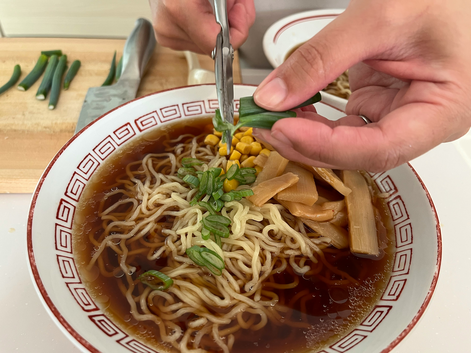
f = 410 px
Where along the depth axis is the knife handle, counting from the camera?
[1] 0.12 meters [2] 0.47 meters [3] 0.23 meters
2
What depth would a depth sensor at the camera report for the spot at pixel 273,285?
[1] 0.20 meters [2] 0.33 meters
2
Give me the range from the camera to the whole green onion piece at pixel 57,82.
[1] 0.98 meters [2] 2.10 meters [3] 0.46 meters
3
Report the point-to-point distance between the whole green onion piece at pixel 57,82 and the knife handle at pixel 138,50.
[1] 0.10 meters [2] 0.06 meters [3] 0.04 meters
1
Check whether the distance from the camera to the spot at pixel 347,302 exceeds 0.6 meters.
[1] No [2] Yes
1
I need to know: is the spot at pixel 359,23 over 0.5 meters from the camera?
[1] No [2] Yes
1
How far from the camera would you say the spot at pixel 370,252 is?
[1] 0.52 meters [2] 0.33 meters
2
